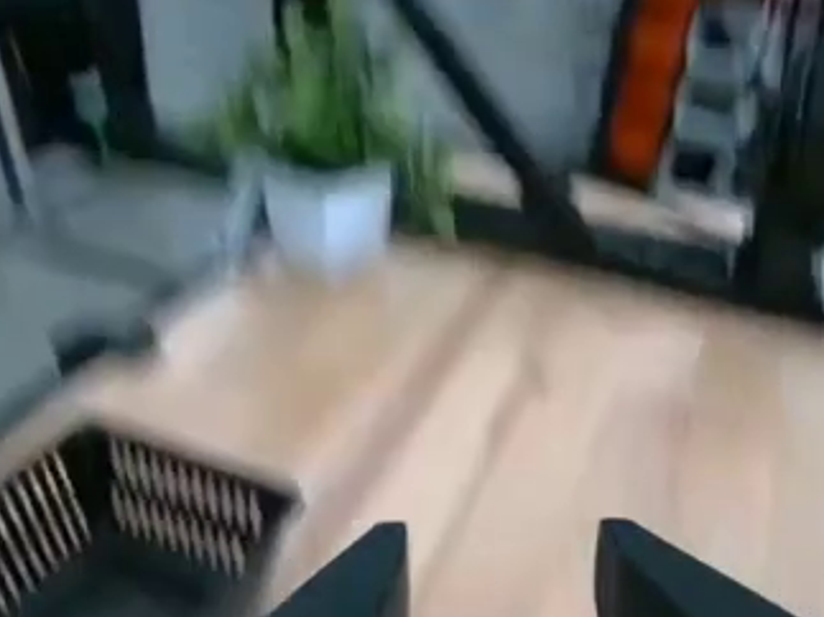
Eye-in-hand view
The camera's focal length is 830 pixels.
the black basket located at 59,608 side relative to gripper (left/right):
Left
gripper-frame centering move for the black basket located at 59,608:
0.157 m to the left, 0.137 m down
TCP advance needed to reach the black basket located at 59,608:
0.190 m
